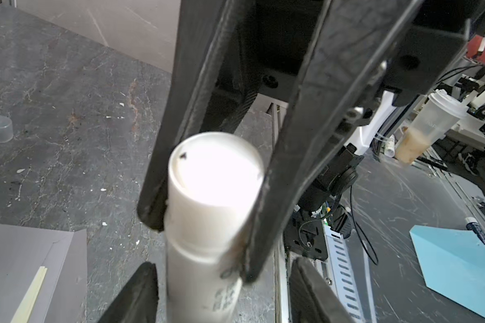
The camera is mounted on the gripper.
1. Pick the item nearer the photo's left edge: the white glue stick at (201, 319) or the thin pale strip at (21, 314)?
the thin pale strip
2. Suppose the picture were reflected as in a mirror. Where would the gripper sit relative to the thin pale strip at (21, 314), left or right?
left
3. Towing the white glue stick at (201, 319) and the thin pale strip at (21, 314) away from the lens together, is the thin pale strip at (21, 314) the trailing one?
no
4. If the gripper traveled in a straight line from the camera to each object, which trip would be shorter, the thin pale strip at (21, 314) or the white glue stick at (201, 319)?
the white glue stick
